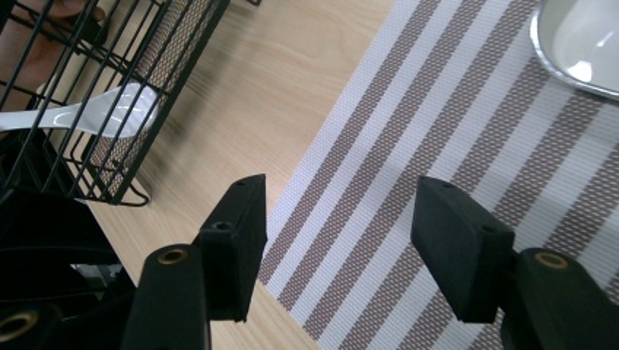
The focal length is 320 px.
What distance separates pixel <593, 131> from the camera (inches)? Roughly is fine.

5 inches, roughly.

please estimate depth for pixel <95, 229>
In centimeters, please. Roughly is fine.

I'd say 48 centimeters.

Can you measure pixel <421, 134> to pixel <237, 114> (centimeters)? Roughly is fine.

14 centimeters or so.

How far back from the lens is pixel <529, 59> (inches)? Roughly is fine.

I'd estimate 6 inches.

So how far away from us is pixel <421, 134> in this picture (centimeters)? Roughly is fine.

Around 17 centimeters.

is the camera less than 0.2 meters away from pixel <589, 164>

Yes

